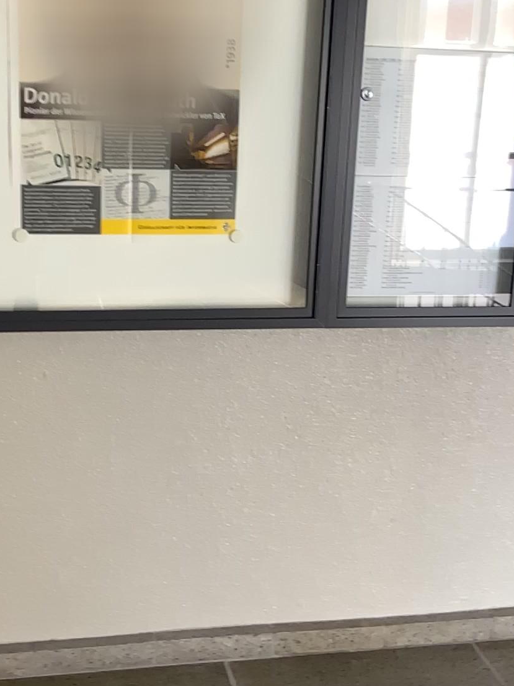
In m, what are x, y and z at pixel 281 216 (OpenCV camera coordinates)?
(0.06, -0.30, 2.38)

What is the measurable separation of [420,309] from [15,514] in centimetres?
111

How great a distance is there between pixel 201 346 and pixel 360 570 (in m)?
0.76

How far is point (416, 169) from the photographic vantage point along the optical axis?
2421mm

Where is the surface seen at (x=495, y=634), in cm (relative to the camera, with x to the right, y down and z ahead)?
(64, 79, 277)

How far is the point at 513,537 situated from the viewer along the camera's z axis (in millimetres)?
2762

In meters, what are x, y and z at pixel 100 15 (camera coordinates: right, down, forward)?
(-0.35, -0.72, 2.15)

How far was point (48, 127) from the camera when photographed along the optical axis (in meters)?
2.18

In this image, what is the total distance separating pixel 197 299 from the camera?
7.81 feet

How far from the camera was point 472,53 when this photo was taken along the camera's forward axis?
2.37 metres

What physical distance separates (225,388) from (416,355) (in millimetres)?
500

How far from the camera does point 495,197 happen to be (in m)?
2.49

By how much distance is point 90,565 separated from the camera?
2.49 meters

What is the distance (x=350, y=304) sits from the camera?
2.45m

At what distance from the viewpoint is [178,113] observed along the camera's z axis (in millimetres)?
2241
